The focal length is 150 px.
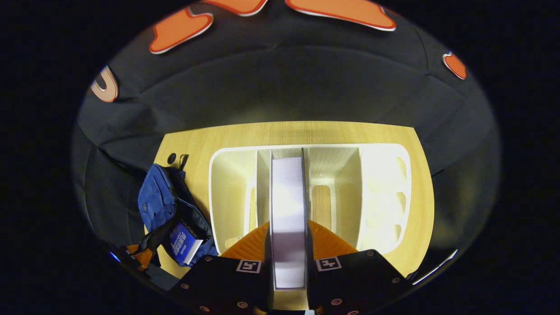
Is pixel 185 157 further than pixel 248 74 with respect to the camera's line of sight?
Yes

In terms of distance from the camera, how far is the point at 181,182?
0.387 meters

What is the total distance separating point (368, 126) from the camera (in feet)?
1.346

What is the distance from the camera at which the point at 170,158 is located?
1.509 feet

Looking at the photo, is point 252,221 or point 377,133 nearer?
point 252,221

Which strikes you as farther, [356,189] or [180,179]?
[180,179]

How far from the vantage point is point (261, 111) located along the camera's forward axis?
1.209 feet

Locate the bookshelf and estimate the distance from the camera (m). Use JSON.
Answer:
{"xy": [231, 184], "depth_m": 0.288}

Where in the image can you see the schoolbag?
(157, 203)

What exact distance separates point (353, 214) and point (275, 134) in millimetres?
336

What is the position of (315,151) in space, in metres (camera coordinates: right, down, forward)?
(0.052, -0.011, 0.210)

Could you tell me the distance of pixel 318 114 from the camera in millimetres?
374

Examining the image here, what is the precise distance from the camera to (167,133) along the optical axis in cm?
49.8

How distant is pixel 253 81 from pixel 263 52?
0.264 ft

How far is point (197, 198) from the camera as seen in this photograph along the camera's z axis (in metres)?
0.369

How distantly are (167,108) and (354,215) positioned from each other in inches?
21.11

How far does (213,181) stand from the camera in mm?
224

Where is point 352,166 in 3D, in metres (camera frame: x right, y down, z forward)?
(0.124, 0.016, 0.226)

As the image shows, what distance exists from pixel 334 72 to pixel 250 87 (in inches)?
6.65
